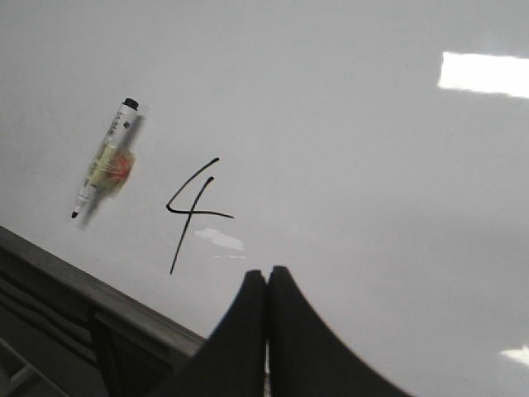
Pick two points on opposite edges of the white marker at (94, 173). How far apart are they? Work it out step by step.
True size ≈ 13.2 cm
Edges: (72, 217), (133, 101)
Size in the image = √((133 - 72)² + (217 - 101)²) = 131 px
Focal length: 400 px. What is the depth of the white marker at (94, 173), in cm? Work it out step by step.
Distance = focal length · true size / size in the image = 400 · 13.2 / 131 = 40.3 cm
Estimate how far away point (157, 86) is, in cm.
42.6
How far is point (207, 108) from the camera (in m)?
0.386
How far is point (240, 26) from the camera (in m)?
0.389
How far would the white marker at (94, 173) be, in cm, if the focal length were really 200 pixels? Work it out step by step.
Distance = focal length · true size / size in the image = 200 · 13.2 / 131 = 20.2 cm
